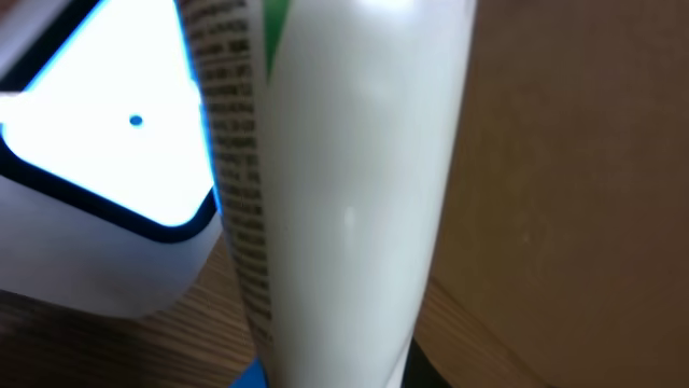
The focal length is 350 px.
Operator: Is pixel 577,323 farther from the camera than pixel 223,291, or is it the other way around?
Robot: Pixel 577,323 is more distant.
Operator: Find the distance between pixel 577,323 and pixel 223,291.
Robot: approx 15.8 in
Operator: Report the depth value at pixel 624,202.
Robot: 9.9 in or so.
